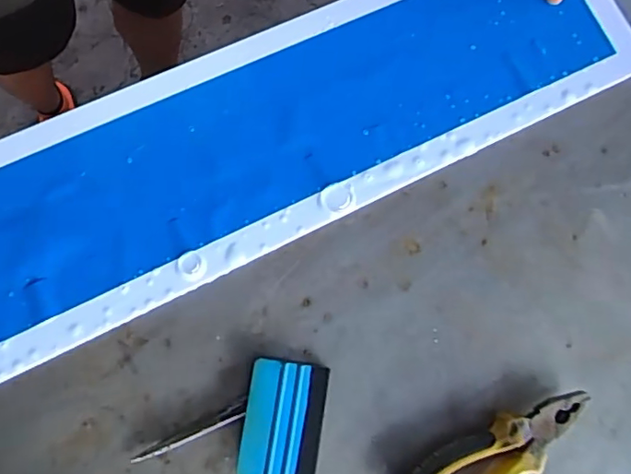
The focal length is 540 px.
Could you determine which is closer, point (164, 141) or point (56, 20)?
point (164, 141)

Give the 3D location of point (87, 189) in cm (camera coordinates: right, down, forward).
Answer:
(-21.3, -4.4, 48.3)

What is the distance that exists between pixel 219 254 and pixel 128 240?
0.085 m

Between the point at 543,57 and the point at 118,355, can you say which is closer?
the point at 118,355

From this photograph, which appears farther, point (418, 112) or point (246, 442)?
point (418, 112)

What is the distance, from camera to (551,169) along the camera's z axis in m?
0.594

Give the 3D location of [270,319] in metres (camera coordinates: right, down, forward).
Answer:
(-0.044, 0.073, 0.513)

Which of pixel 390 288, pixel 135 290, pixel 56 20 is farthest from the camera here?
pixel 56 20

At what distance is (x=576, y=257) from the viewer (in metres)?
0.576

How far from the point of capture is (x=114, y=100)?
1.640 feet

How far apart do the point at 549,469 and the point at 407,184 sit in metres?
0.279

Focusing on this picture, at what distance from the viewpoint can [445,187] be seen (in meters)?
0.560

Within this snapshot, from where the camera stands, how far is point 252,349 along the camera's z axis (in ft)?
1.666

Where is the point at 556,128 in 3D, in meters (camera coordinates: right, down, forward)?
(0.250, -0.118, 0.598)

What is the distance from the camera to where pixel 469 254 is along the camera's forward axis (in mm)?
562

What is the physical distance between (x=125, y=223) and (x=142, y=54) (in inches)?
22.30

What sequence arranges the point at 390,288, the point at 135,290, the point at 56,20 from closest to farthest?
the point at 135,290 < the point at 390,288 < the point at 56,20

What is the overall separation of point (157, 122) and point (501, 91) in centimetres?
35.2

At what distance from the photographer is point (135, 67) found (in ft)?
3.981

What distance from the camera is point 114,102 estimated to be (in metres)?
0.498

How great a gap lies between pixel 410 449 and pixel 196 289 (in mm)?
236

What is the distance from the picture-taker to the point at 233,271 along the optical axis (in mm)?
509

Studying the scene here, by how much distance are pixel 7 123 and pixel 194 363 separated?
0.967 metres
